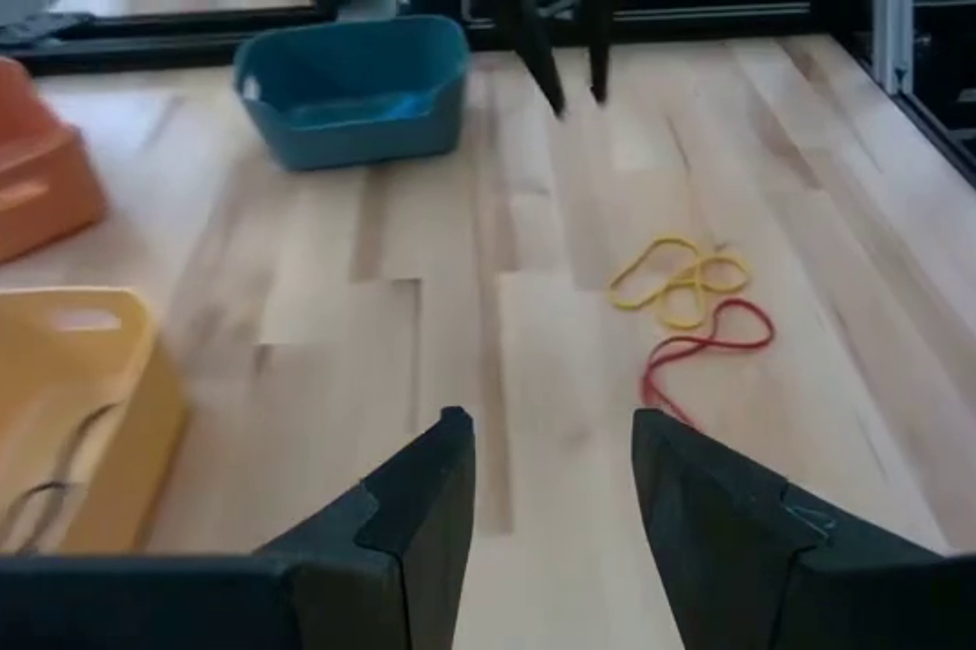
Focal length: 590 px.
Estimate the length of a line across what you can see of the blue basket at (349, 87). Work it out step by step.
Physical size ≈ 13.9 cm
Edges: (245, 104), (462, 80)
Size in pixels = sqrt((462 - 245)^2 + (104 - 80)^2) = 218 px
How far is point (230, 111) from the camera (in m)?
0.466
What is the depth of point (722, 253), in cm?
34.8
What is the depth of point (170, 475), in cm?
26.6
